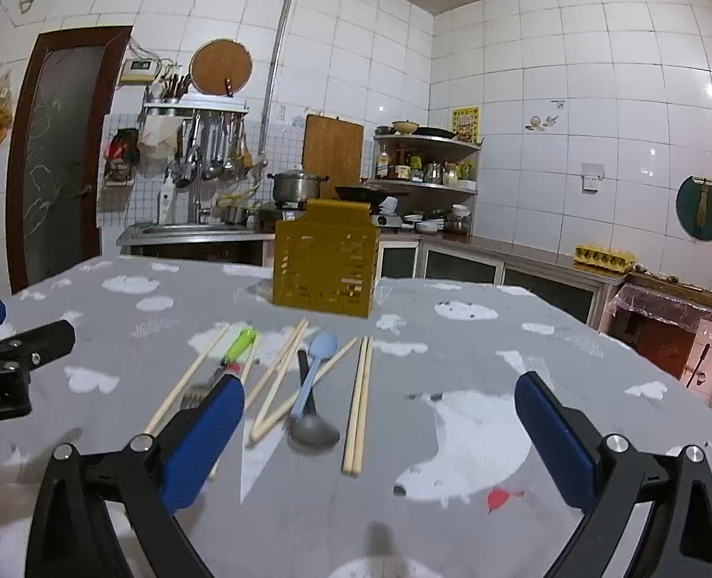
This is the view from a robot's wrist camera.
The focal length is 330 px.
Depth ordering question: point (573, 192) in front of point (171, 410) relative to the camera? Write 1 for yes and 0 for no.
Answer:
0
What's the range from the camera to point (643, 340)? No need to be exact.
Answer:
40 in
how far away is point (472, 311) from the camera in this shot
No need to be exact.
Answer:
21 in
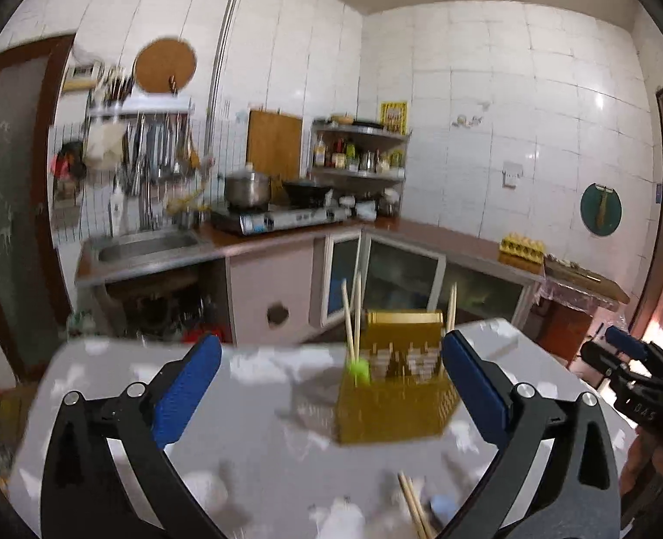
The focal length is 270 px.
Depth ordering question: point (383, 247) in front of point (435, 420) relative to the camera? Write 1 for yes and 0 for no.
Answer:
0
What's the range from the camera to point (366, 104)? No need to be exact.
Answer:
79 in
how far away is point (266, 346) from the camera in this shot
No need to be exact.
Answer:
55 in
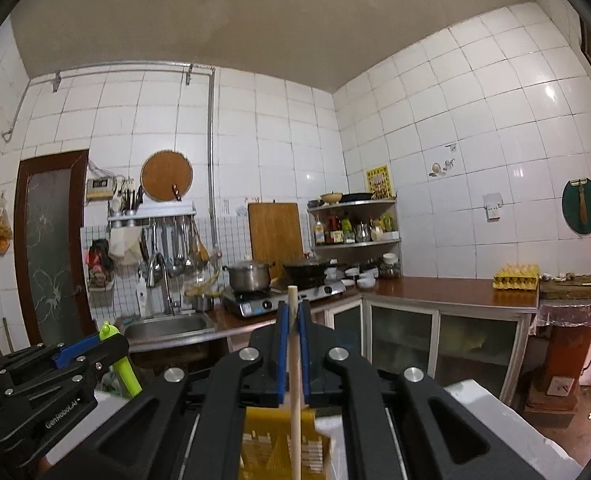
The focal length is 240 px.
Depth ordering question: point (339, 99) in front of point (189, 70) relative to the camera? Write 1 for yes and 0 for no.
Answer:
0
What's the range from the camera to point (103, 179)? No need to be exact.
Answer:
46 in
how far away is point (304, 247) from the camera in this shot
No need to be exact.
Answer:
79 in
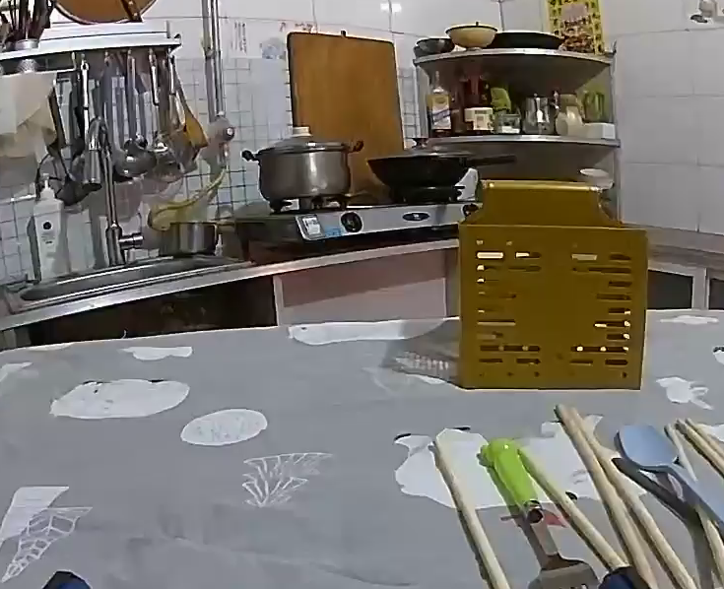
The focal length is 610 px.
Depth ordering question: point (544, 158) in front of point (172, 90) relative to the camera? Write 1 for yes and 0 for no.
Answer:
0
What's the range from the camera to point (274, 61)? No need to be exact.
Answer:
73 in
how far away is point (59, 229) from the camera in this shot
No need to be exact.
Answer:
58 in
